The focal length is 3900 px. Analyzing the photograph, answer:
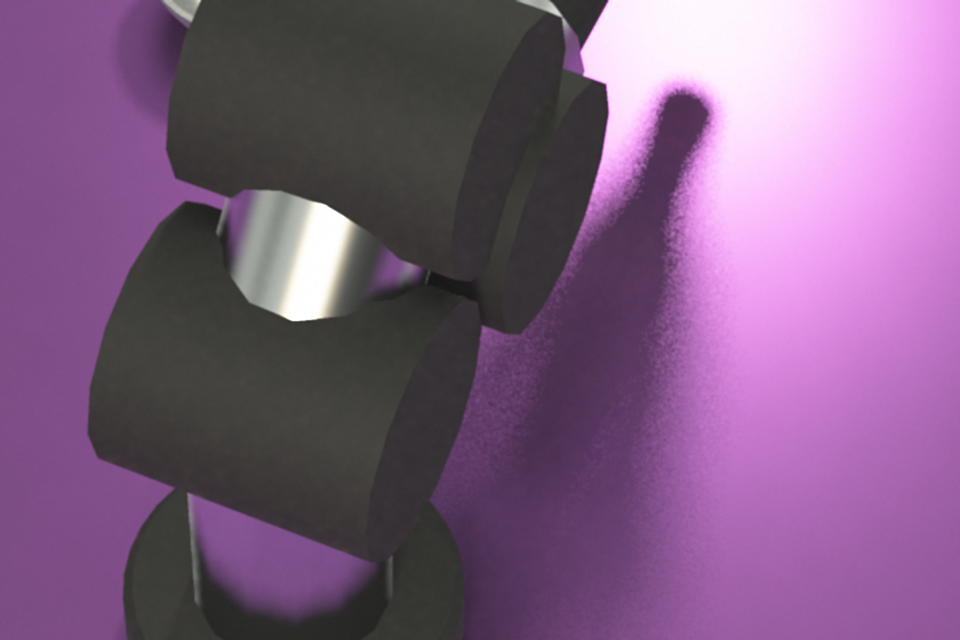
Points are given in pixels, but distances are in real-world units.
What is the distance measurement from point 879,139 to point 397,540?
1.307 ft

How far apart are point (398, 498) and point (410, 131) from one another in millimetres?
149

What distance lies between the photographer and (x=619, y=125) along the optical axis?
69.46 inches

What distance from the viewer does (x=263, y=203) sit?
1.416 m

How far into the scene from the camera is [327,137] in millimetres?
1389

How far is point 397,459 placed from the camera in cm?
142.5

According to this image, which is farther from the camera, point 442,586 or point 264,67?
point 442,586

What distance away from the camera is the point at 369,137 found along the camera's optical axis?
1.384m

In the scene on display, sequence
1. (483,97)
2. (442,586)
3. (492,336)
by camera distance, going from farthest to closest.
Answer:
(492,336) → (442,586) → (483,97)

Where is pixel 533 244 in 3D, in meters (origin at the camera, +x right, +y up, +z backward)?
(0.020, 0.029, -1.480)

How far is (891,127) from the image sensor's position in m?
1.767

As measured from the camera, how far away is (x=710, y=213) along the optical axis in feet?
5.689

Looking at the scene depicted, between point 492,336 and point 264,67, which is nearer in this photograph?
point 264,67

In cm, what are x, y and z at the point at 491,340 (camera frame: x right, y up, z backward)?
(0.5, -0.9, -168.9)

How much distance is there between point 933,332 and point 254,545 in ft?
1.192

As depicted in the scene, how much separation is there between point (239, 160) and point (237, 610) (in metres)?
0.207

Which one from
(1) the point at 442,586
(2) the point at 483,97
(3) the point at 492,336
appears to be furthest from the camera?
(3) the point at 492,336

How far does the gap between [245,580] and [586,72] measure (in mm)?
379

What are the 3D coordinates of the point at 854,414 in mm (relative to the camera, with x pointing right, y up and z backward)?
(160, -40, -1668)

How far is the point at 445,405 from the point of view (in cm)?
146.6

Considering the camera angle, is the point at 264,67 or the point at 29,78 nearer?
the point at 264,67

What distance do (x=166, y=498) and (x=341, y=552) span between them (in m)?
0.128

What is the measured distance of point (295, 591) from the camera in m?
1.503
